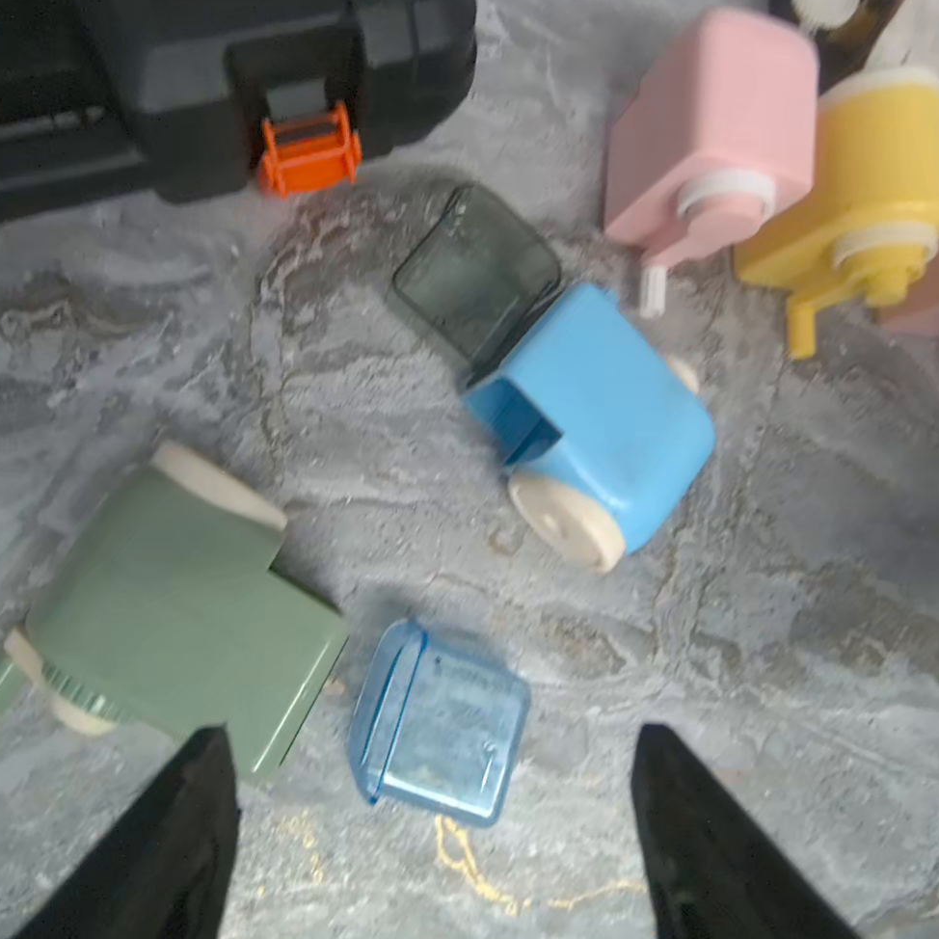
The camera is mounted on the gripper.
[INFO] fingertip-to-blue tray located at (437, 722) distance: 13.9 cm
[INFO] TCP lateral offset to the smoky grey tray located at (476, 273): 1.8 cm right
[INFO] distance, fingertips to the green pencil sharpener: 11.6 cm
[INFO] the smoky grey tray located at (476, 273) depth from viewpoint: 28.5 cm
